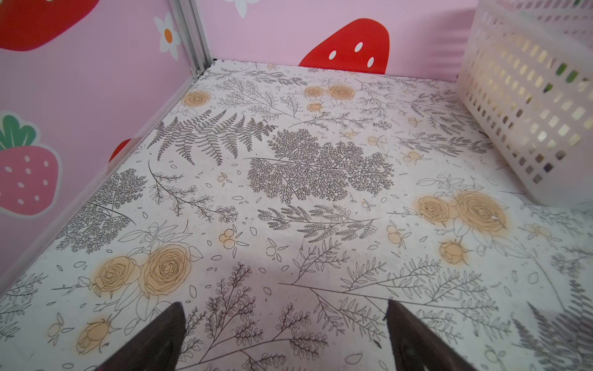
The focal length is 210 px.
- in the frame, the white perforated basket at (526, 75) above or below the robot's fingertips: above
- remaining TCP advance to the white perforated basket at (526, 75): 15 centimeters
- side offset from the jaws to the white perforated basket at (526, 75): 22 centimeters to the right
